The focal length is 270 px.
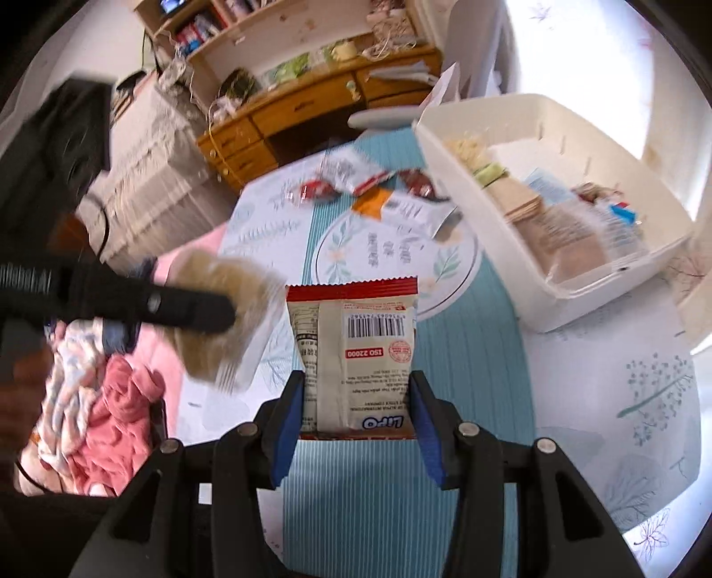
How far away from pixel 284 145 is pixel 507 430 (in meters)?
1.498

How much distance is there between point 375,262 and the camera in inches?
12.50

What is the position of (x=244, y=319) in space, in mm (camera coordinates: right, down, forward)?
(-51, 6, 116)

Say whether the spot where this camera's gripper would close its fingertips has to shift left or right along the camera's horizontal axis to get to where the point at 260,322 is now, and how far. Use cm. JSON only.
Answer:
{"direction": "left", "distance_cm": 4.6}

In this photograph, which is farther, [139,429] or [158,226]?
[158,226]

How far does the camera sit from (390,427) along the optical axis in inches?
4.29

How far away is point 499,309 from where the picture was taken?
0.239 meters

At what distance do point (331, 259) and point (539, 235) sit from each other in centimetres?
24.5

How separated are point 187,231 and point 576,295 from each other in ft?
5.898

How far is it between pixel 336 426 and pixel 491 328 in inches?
7.36

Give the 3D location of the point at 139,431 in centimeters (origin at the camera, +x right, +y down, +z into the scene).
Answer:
(-56.1, 32.2, 47.8)

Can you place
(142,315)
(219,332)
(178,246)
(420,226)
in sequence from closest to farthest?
(142,315)
(219,332)
(420,226)
(178,246)

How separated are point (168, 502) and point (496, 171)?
36.3cm

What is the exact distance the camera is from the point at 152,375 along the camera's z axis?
547 millimetres

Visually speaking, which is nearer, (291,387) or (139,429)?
(291,387)

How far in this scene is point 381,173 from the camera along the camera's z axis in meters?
0.379

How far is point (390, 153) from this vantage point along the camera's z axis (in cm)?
42.5

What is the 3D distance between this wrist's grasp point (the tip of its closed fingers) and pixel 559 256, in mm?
158

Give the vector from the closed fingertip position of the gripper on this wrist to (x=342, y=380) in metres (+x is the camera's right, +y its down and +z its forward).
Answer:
(-0.007, -0.005, -0.017)

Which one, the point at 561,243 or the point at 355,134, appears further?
the point at 355,134

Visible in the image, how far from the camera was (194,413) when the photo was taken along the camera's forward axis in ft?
1.005

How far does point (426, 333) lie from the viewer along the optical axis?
0.256 meters

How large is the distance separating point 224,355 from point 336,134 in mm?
1699

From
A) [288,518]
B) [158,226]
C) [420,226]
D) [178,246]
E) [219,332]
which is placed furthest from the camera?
[178,246]

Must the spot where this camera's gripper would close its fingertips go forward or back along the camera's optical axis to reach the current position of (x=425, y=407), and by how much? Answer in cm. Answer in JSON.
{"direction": "back", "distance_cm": 3.6}

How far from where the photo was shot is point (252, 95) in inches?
44.85

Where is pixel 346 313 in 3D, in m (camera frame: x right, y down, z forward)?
(-0.005, 0.003, 0.130)
